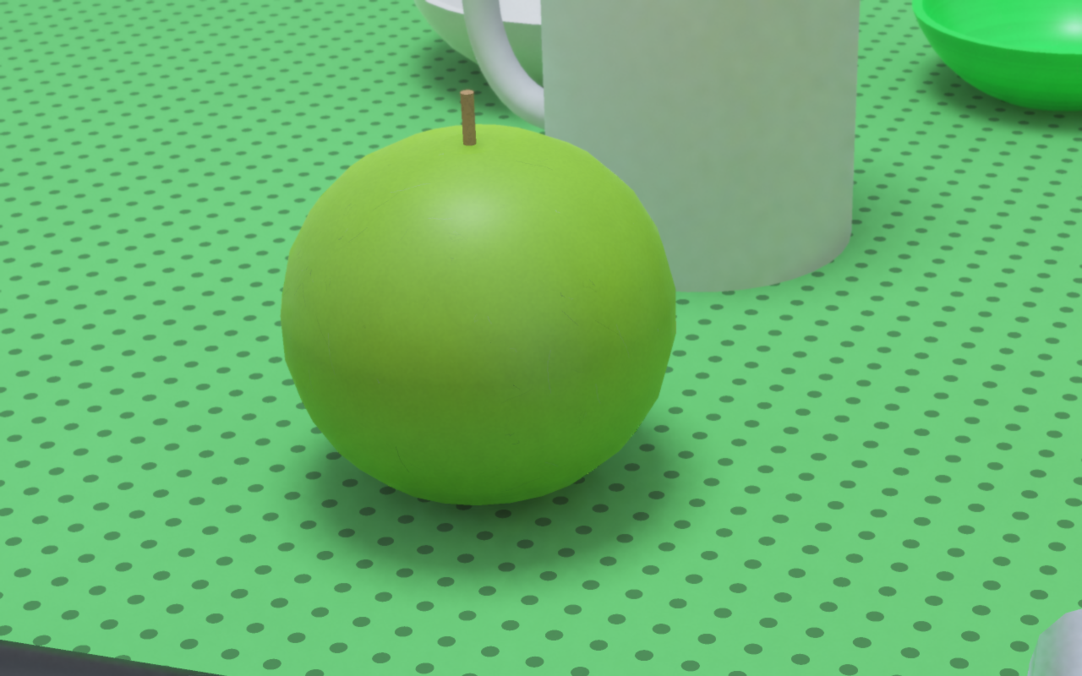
range to the surface at (758, 17):
17.7 inches
the surface at (608, 66) range from camera:
18.2 inches
depth of the surface at (545, 446):
14.4 inches
the surface at (368, 622) depth value:
14.2 inches
camera-to-surface at (1053, 90) distance:
22.2 inches
lens-to-surface at (693, 258) distance:
18.7 inches
